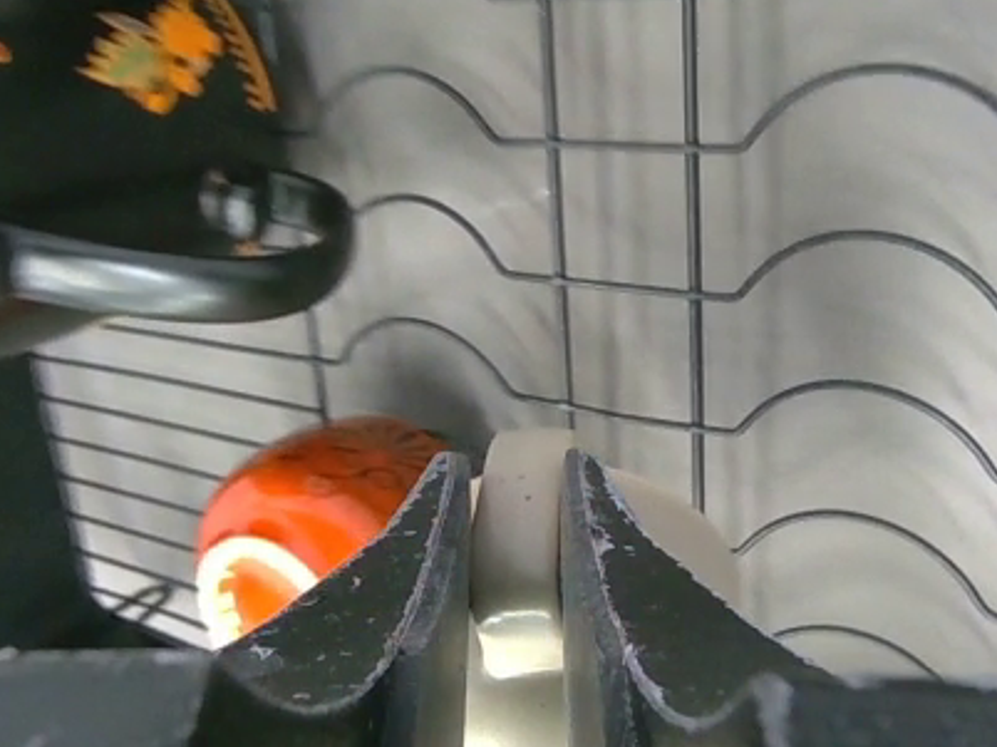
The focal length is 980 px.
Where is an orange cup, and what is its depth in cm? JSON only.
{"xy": [323, 492], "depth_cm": 25.3}
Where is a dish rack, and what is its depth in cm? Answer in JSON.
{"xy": [851, 157], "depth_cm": 20.9}
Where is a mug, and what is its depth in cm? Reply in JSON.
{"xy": [18, 145], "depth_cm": 20.9}
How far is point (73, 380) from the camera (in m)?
0.38
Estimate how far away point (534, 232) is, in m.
0.25
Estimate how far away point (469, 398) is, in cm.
28.3
